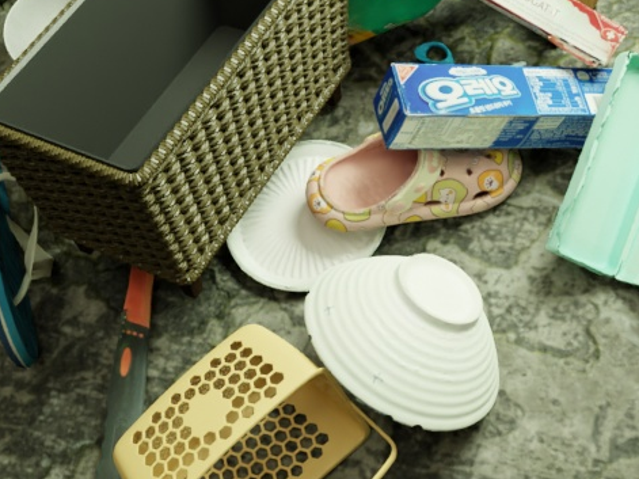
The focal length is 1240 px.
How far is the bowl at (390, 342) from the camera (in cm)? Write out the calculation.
Opposite edges: (310, 342), (495, 342)
True size parallel to the image plane: about 14.8 cm
Apparent size = 495 - 310 = 185 px
Depth = focal length * true size / apparent size = 1240 * 14.8 / 185 = 99.2 cm
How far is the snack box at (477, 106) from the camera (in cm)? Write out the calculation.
Opposite edges: (372, 104), (599, 104)
True size parallel to the image plane: about 19.6 cm
Apparent size = 599 - 372 = 227 px
Depth = focal length * true size / apparent size = 1240 * 19.6 / 227 = 107.1 cm
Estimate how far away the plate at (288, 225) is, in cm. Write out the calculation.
Opposite edges: (352, 148), (256, 281)
True size parallel to the image plane: about 15.2 cm
Apparent size = sqrt((352 - 256)^2 + (281 - 148)^2) = 164 px
Depth = focal length * true size / apparent size = 1240 * 15.2 / 164 = 114.9 cm
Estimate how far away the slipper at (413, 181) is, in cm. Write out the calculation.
Opposite edges: (304, 191), (520, 160)
True size parallel to the image plane: about 19.4 cm
Apparent size = sqrt((520 - 304)^2 + (191 - 160)^2) = 218 px
Depth = focal length * true size / apparent size = 1240 * 19.4 / 218 = 110.3 cm
